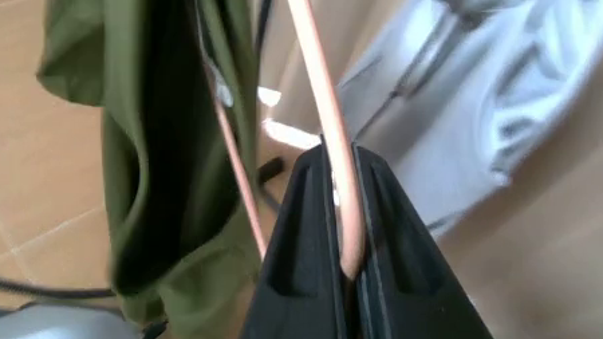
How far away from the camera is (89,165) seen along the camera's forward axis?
1162 mm

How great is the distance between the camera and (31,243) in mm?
1037

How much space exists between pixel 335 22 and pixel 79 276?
32.86 inches

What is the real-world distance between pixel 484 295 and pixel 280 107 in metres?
0.752

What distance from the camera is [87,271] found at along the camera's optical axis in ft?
3.367

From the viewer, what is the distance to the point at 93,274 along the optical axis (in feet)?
3.367

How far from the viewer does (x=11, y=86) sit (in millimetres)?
1242

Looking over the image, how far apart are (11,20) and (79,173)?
0.599 metres

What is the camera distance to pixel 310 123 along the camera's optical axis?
126.5cm

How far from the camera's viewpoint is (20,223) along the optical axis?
1057 mm

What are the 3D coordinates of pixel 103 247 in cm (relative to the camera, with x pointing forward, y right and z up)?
(106.5, -47.9, -19.0)

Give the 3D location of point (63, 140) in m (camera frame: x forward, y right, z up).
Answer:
(1.186, -0.639, 0.079)

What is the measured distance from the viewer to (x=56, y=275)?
3.317 feet

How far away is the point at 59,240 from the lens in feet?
3.452

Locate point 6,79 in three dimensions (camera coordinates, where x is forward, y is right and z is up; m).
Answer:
(1.253, -0.838, 0.255)

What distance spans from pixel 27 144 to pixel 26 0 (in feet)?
1.778
